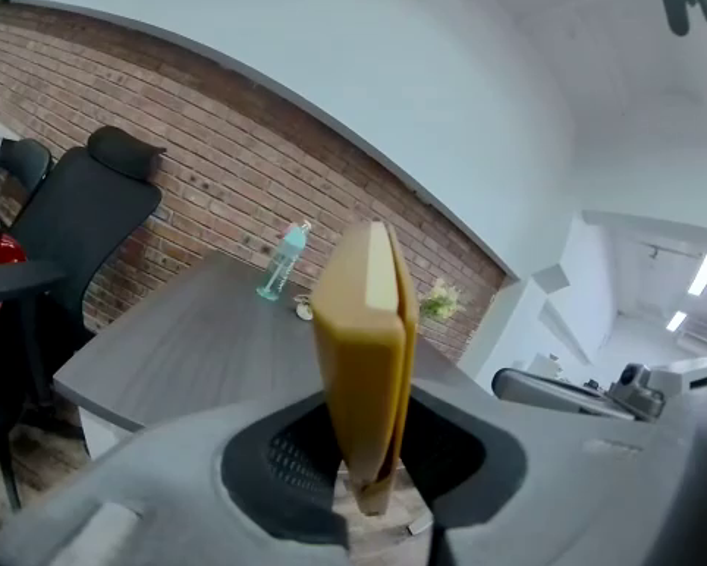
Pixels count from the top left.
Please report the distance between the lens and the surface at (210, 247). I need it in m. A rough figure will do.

about 0.84 metres

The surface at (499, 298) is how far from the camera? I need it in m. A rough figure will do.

about 1.43 metres

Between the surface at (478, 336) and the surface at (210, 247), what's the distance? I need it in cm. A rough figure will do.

about 172 centimetres

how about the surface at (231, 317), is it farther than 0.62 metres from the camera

no

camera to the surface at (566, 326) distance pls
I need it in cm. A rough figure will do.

about 190 centimetres

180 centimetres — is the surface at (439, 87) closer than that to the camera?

yes

